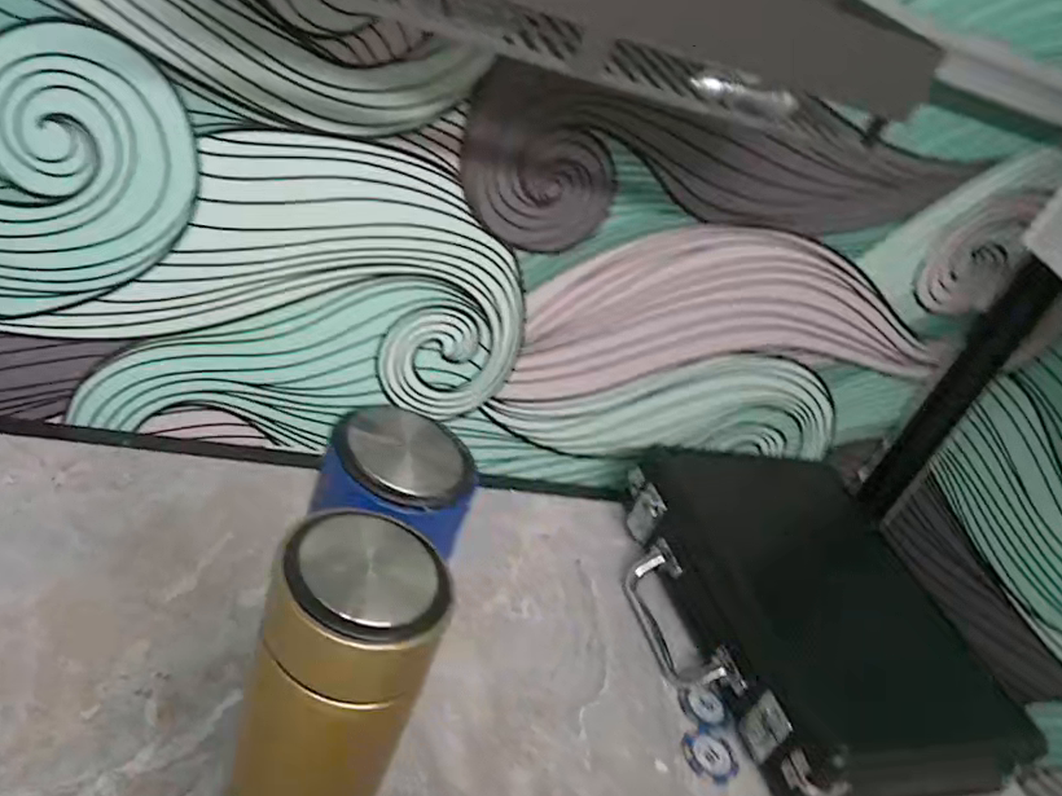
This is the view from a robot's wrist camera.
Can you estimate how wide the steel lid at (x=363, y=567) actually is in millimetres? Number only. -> 58
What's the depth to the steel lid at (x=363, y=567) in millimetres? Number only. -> 300
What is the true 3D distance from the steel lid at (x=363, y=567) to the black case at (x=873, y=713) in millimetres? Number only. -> 433
